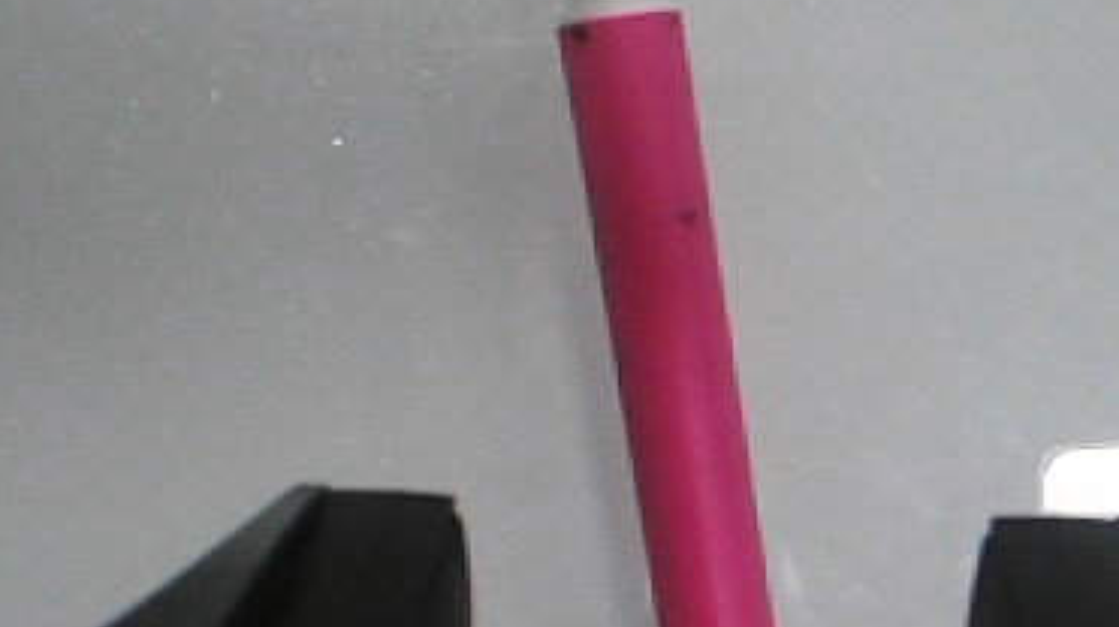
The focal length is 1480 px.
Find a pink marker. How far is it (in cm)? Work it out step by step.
Pixel: (625, 49)
Edges: (637, 489), (750, 471)
Size in pixels = √((750 − 637)² + (489 − 471)²) = 114 px
Actual size ≈ 1.5 cm
Distance = focal length × actual size ÷ size in pixels = 1480 × 1.5 ÷ 114 = 19.5 cm
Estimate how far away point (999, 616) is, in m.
0.103
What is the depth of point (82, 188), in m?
0.192
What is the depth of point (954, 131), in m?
0.203
